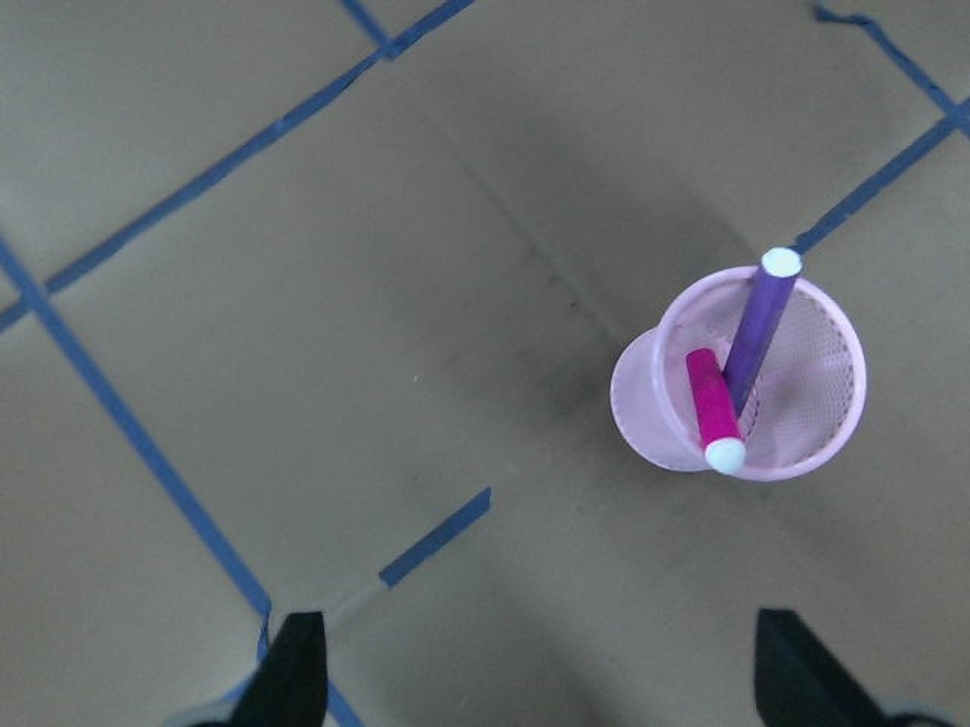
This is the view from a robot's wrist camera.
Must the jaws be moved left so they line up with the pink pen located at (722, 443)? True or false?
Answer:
False.
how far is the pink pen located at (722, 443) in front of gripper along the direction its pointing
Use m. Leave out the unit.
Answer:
0.120
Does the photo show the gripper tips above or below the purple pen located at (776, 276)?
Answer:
Below.
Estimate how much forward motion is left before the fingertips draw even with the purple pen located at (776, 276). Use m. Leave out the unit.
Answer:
0.090
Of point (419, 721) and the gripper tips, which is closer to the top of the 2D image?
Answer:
The gripper tips.
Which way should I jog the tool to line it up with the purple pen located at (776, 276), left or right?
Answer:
right
